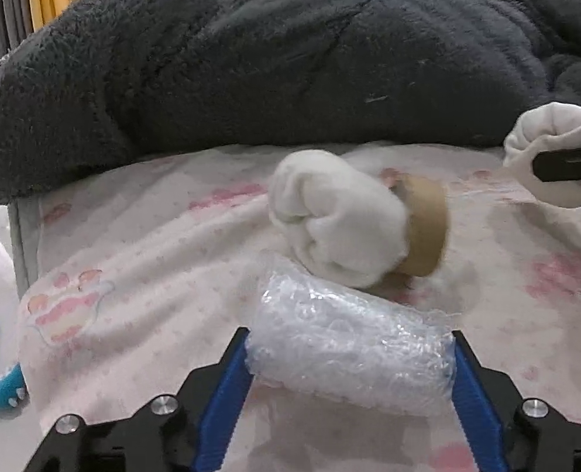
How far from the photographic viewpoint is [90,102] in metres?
0.195

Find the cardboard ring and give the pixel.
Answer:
[425, 228]

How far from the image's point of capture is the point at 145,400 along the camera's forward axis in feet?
0.404

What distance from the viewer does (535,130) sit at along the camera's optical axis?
0.173 meters

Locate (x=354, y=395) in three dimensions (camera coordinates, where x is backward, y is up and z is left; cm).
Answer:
(-9.4, -4.5, -1.7)

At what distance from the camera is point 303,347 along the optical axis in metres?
0.096

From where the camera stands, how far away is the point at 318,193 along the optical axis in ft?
0.446

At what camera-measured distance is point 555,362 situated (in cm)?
12.1

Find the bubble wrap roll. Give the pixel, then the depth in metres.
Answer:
(351, 354), 0.094 metres

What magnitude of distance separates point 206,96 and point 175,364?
7.24 inches

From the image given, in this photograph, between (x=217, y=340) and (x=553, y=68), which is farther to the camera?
(x=553, y=68)

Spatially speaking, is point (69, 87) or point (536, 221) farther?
point (536, 221)

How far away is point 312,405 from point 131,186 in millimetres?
181

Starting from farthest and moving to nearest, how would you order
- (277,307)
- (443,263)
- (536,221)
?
(536,221), (443,263), (277,307)

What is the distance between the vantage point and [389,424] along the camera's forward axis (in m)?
0.112

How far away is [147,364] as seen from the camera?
5.27 inches

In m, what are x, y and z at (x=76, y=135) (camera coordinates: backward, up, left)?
(-0.202, 0.065, 0.144)

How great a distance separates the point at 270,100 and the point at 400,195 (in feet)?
0.457

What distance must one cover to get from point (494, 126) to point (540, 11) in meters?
0.208
